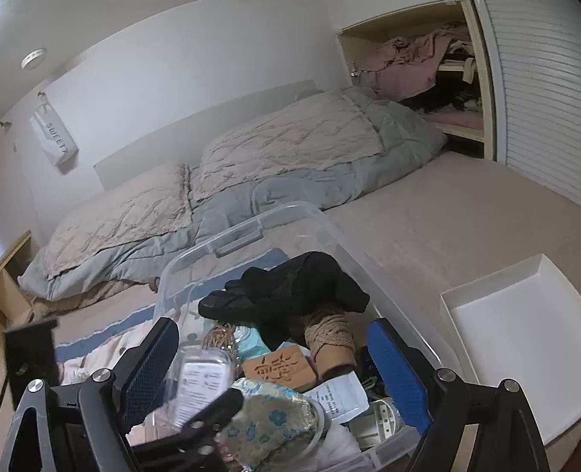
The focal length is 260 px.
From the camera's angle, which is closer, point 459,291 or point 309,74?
point 459,291

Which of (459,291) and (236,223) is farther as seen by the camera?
(236,223)

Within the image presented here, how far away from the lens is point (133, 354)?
7.6cm

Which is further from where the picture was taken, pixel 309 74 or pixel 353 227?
pixel 309 74

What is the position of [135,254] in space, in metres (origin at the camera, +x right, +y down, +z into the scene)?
(-0.505, 0.054, 0.750)

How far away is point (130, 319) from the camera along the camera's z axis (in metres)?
0.600

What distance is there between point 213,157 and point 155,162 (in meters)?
0.396

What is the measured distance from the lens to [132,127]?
0.973m

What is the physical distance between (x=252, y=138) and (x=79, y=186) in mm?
895

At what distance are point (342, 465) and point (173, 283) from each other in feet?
1.148

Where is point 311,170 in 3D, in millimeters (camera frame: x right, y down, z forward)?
(74, -221, 870)

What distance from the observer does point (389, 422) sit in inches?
7.56

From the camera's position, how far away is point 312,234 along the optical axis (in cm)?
40.8

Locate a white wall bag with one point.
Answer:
[54, 138]

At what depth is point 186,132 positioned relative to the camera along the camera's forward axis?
1.076 meters

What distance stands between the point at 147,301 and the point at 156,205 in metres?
0.314

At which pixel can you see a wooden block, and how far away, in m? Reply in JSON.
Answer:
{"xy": [281, 367], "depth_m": 0.277}

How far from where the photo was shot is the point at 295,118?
3.038 ft

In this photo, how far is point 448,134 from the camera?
90.8cm
